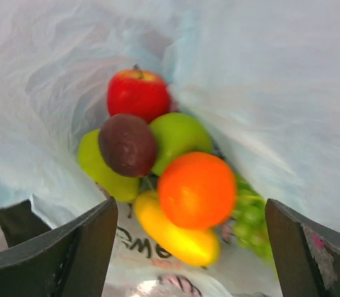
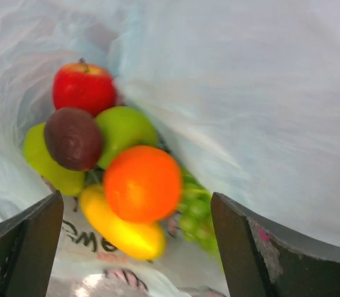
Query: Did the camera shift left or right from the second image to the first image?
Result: left
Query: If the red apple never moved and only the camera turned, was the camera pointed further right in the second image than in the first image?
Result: yes
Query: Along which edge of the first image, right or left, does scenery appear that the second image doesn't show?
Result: left
